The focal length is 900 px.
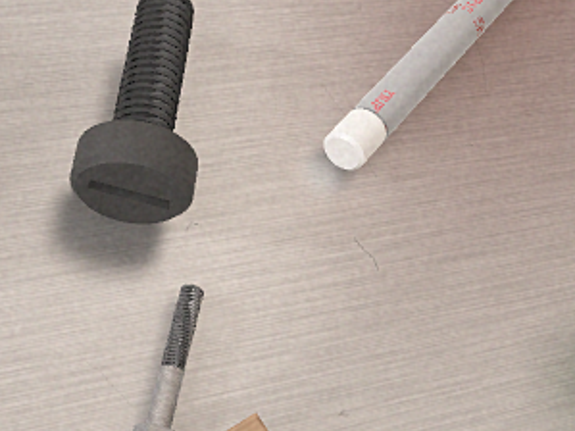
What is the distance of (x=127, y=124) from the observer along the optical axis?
0.207m

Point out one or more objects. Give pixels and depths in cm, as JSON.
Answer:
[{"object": "bolt", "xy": [170, 380], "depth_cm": 20.5}, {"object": "marker", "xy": [437, 52], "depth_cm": 28.0}]

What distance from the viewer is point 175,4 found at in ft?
0.787

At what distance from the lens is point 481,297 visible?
260 mm

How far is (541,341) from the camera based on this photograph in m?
0.260

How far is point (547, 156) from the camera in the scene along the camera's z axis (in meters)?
0.294
